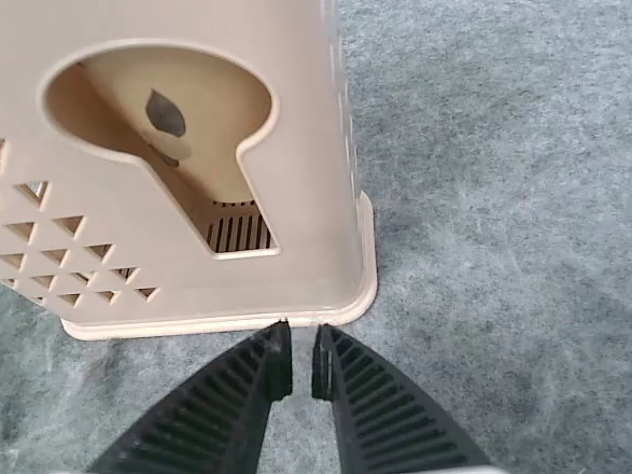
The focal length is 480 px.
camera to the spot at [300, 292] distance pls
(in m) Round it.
In this image, the depth of the spot at [300, 292] is roughly 0.18 metres.
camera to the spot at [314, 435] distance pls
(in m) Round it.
In this image, the depth of the spot at [314, 435] is roughly 0.17 metres.
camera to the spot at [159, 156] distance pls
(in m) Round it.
In this image, the depth of the spot at [159, 156] is roughly 0.14 metres.
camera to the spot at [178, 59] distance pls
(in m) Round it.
In this image, the depth of the spot at [178, 59] is roughly 0.11 metres.
